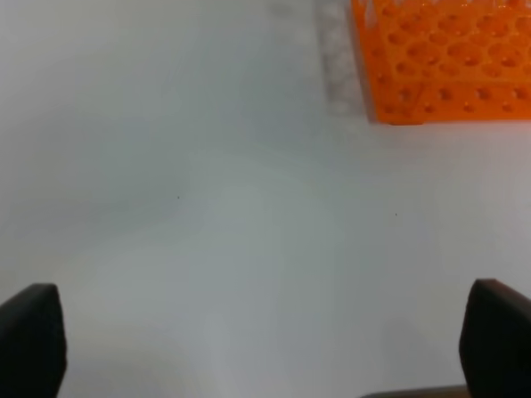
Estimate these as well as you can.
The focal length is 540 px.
[request] Relative to my gripper, is the rack located at <447, 51> on the left or the right?
[reply] Right.
[request] camera to the rack located at <447, 51> distance pls
[reply] About 435 millimetres.
